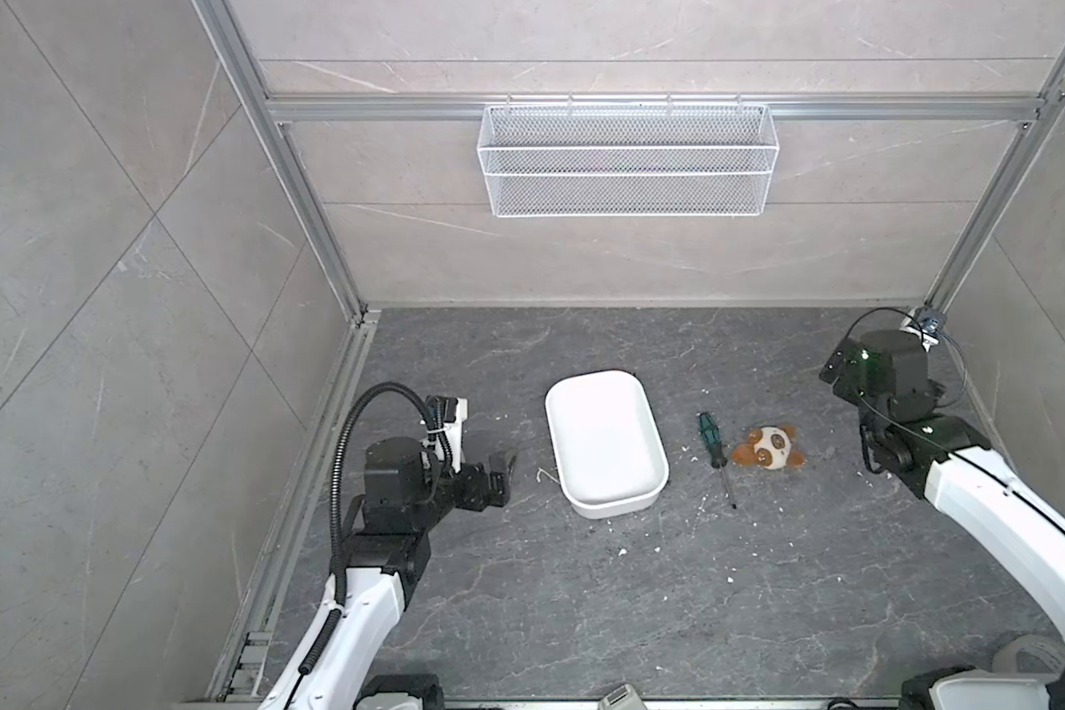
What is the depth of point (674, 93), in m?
0.929
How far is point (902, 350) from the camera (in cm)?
61.7
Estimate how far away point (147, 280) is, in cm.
72.9
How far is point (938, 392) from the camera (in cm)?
76.4
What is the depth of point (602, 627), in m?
0.840
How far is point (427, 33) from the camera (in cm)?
86.3
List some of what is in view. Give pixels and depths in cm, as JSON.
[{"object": "white plastic bin", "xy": [611, 454], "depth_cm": 101.3}, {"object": "white wire mesh basket", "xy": [530, 166], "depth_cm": 90.0}]
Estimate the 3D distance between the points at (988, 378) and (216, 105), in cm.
132.0
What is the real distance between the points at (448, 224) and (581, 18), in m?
0.436
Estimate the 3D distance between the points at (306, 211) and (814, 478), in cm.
96.2
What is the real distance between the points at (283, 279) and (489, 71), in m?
0.492
